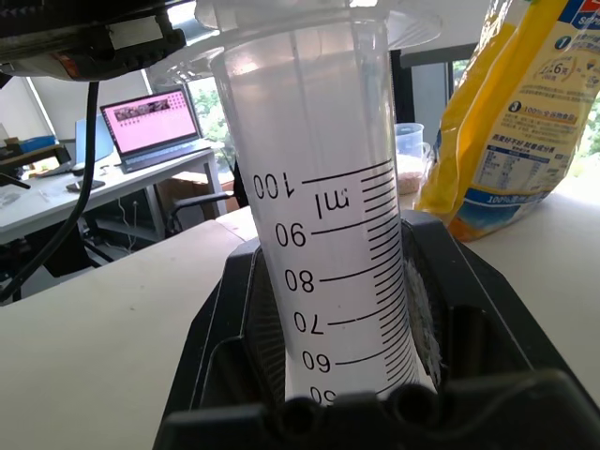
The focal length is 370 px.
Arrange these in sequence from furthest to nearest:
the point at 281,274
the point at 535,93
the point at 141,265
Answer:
the point at 141,265
the point at 535,93
the point at 281,274

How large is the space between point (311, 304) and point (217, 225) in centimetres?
50.8

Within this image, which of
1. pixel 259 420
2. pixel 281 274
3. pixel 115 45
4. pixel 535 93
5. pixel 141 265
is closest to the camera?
pixel 259 420

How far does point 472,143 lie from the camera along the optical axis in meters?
0.332

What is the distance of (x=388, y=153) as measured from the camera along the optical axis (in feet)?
0.242

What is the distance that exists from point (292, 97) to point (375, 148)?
0.060 ft

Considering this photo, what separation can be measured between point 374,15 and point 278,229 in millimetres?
44

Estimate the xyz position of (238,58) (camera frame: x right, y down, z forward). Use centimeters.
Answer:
(-1.0, -3.1, 6.8)

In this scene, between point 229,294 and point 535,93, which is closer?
point 229,294

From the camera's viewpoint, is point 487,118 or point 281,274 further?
point 487,118

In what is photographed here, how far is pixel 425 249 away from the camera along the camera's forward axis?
7.2 cm

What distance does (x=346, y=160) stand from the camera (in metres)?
0.069

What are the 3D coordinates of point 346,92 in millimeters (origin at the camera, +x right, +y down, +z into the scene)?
(9, -24, 68)

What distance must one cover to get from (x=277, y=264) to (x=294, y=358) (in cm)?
2.4

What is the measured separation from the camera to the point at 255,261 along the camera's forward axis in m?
0.080

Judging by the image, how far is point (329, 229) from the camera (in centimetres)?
7.2

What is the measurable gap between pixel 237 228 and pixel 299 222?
19.25 inches

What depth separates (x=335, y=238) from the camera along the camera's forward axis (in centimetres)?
7.3

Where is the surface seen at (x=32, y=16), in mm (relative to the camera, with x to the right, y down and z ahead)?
(-89, -71, 124)

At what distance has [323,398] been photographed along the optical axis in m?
0.084

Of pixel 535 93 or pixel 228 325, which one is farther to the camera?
pixel 535 93

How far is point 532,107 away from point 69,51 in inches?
12.94

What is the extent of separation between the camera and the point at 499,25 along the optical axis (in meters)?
0.288
